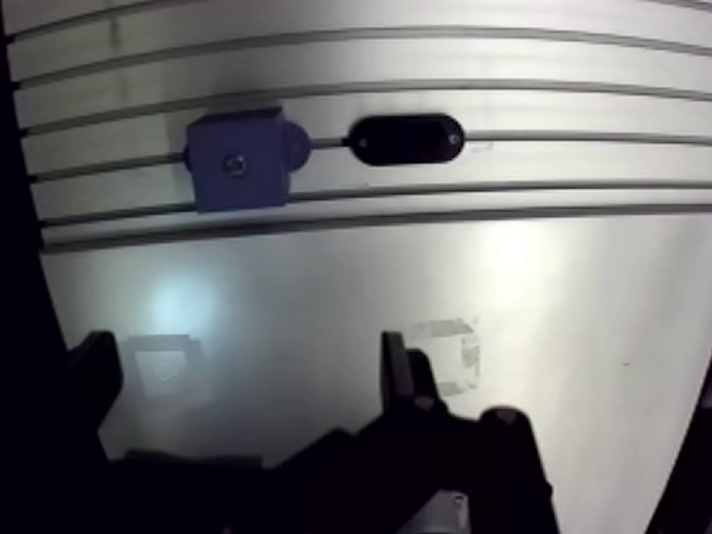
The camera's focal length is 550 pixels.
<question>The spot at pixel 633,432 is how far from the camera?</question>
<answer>25.2 in</answer>
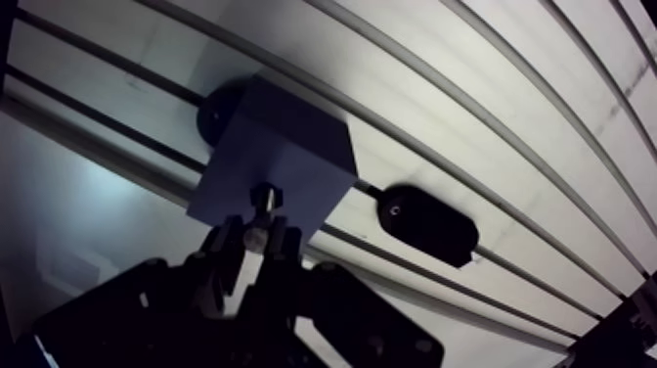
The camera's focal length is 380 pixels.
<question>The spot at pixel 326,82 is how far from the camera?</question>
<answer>9.7 in</answer>
